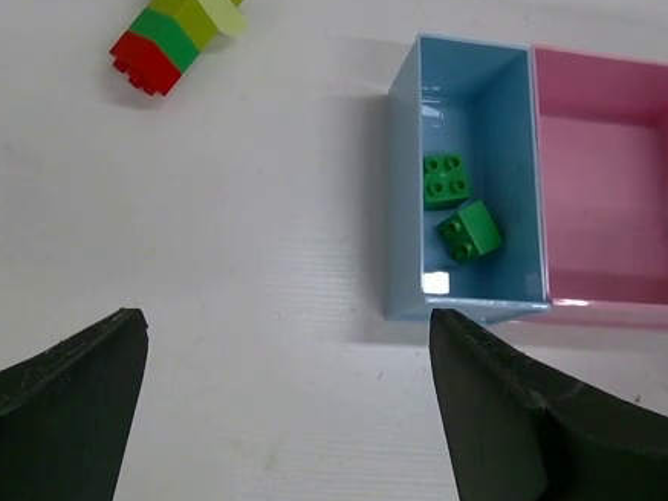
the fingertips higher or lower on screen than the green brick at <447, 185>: lower
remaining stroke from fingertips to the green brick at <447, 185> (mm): 205
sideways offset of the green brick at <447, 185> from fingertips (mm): right: 100
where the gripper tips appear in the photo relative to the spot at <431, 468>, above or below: above
